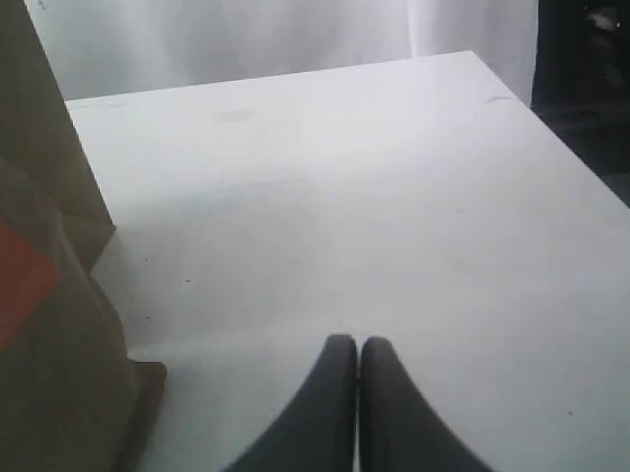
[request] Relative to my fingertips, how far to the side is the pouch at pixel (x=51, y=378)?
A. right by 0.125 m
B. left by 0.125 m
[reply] B
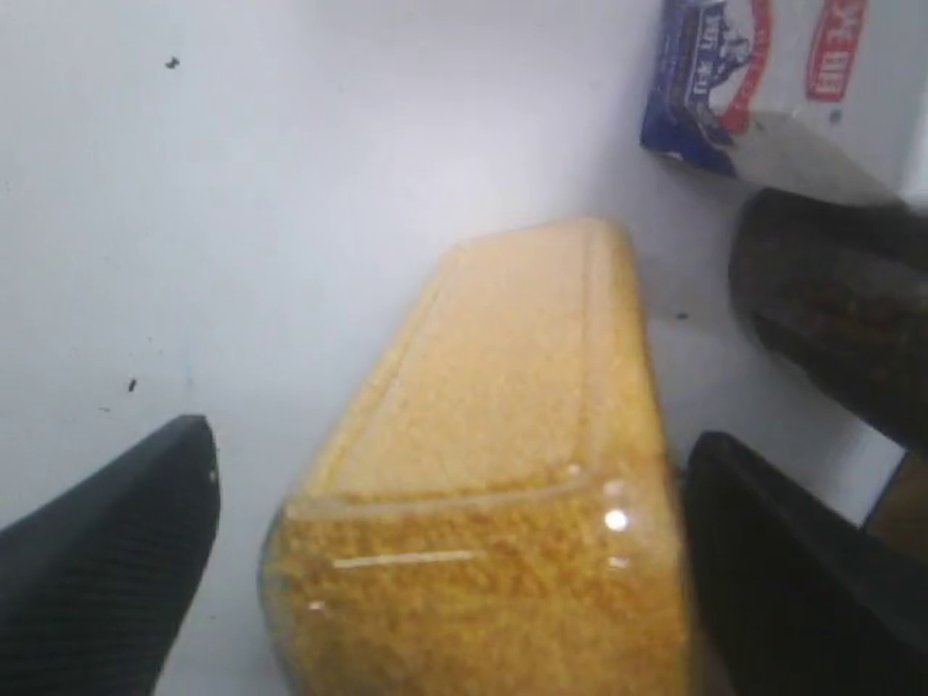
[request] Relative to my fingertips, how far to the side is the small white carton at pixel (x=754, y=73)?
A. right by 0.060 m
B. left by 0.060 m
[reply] A
